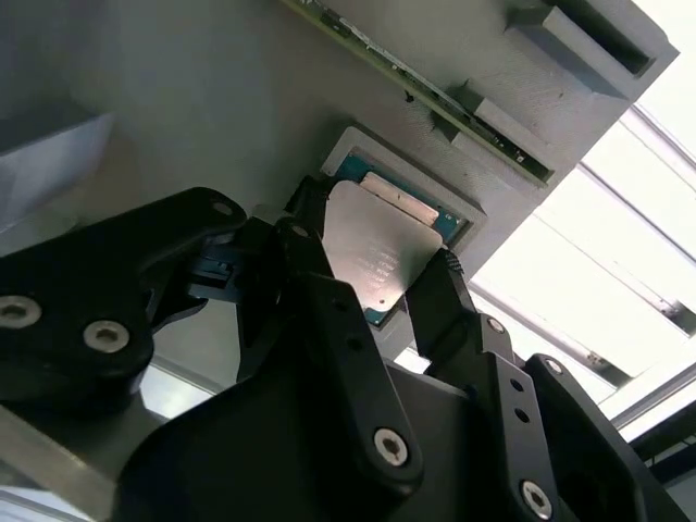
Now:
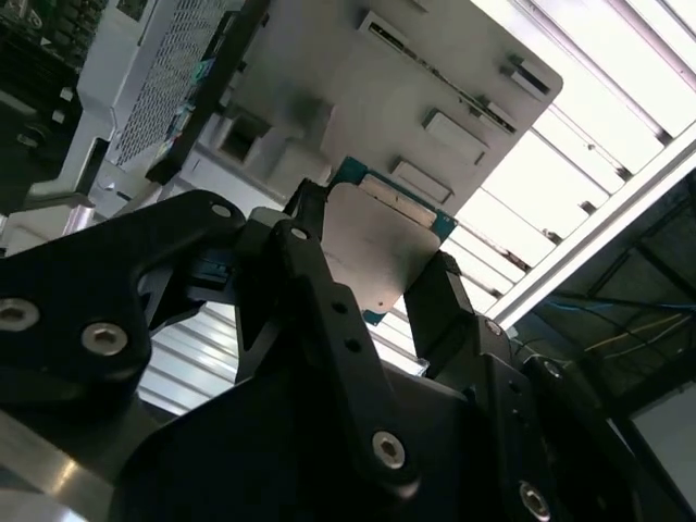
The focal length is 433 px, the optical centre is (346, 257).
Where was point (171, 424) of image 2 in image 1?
on the gripper
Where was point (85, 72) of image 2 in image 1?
out of view
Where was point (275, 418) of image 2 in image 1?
on the gripper
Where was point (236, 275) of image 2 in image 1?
on the gripper
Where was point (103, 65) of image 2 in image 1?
out of view
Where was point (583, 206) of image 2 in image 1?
[678, 318]
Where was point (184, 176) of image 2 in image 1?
out of view
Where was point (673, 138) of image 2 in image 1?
out of view
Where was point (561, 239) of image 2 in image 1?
[627, 377]
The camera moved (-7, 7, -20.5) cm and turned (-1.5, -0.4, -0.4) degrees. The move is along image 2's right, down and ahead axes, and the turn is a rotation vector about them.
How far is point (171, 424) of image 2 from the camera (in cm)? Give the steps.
Same point in image 1: it moves with the camera, so can't triangulate
Depth by eye ≈ 6.2 cm
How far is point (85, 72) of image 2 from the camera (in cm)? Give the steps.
Same point in image 1: out of view, so can't triangulate
Depth by eye ≈ 18.6 cm
